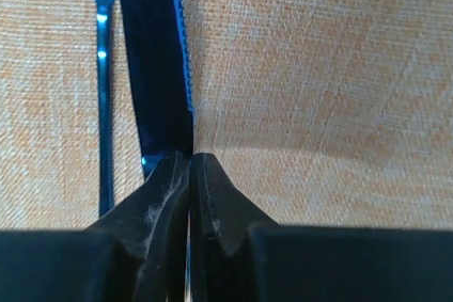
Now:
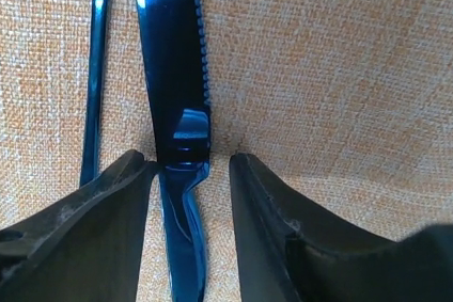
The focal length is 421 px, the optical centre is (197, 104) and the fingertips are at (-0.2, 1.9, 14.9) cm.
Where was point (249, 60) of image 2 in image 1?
[235, 60]
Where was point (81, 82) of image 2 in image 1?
[79, 102]
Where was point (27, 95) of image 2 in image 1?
[31, 116]
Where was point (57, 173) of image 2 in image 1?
[61, 185]
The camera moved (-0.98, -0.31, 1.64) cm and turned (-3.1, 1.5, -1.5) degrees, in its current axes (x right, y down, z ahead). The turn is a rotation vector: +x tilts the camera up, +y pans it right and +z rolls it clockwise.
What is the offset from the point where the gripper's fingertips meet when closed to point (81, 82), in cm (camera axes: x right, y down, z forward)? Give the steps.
Match in image 1: (79, 102)
Lens distortion: small
Without the rotation = (79, 102) rotated by (3.1, -1.5, 1.5) degrees = (67, 76)
Disparity in x = 67 - 81 = -14 px
Pixels from centre = 67 - 197 = -130 px
Depth = (focal length * move right - pixels from centre * move ahead) / disparity = (421 * (-0.98) - (-130) * 1.64) / (-14) = (-412.58 - (-213.2)) / (-14) = -199.38 / (-14) = 14.2 cm
Right of the camera = (x - centre x) * depth / focal length = (81 - 197) * 14.2 / 421 = -3.9 cm
Down from the camera = (y - centre y) * depth / focal length = (82 - 104) * 14.2 / 421 = -0.7 cm
Offset = (right, down, depth) - fingertips = (-3.9, -0.7, 14.2) - (-0.2, 1.9, 14.9) = (-3.7, -2.6, -0.7) cm
Is that point where the fingertips would close? no
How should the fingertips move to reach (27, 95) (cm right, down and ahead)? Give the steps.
Match in image 1: (31, 116)
Lens distortion: small
Without the rotation = (31, 116) rotated by (3.1, -1.5, 1.5) degrees = (18, 89)
Disparity in x = 18 - 27 = -9 px, too small to triangulate
Depth by eye ~ 14.9 cm
Right of the camera = (x - centre x) * depth / focal length = (27 - 197) * 14.9 / 421 = -6.0 cm
Down from the camera = (y - centre y) * depth / focal length = (95 - 104) * 14.9 / 421 = -0.3 cm
Offset = (right, down, depth) - fingertips = (-6.0, -0.3, 14.9) - (-0.2, 1.9, 14.9) = (-5.8, -2.2, 0.0) cm
Is that point where the fingertips would close? no
